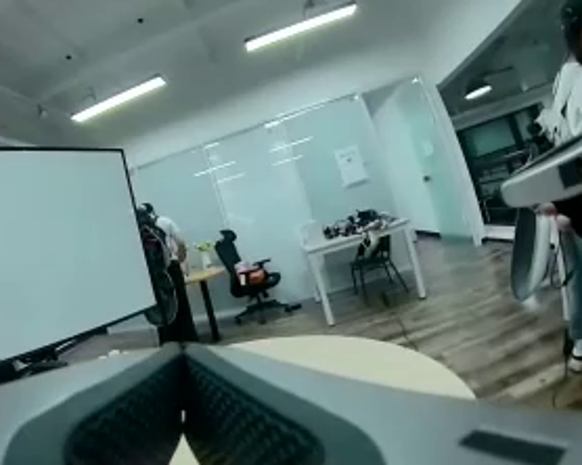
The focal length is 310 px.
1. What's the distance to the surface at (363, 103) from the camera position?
408.1 cm
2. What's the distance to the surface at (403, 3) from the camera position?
389.2 cm
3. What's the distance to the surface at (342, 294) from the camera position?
398.3 cm
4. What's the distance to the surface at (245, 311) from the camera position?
388.4 cm
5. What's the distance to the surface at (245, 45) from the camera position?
279.6 cm
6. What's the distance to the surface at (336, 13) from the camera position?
280.7 cm
